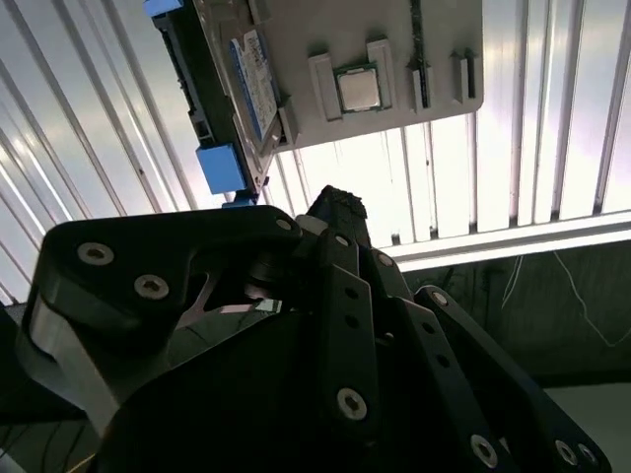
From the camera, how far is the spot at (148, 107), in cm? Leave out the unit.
35.6

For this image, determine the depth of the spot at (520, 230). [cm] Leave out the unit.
40.1

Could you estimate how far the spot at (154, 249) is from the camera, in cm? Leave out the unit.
8.1

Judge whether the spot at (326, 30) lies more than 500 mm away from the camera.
No.

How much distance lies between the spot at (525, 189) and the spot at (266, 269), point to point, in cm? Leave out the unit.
35.3

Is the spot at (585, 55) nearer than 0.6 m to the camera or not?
Yes.

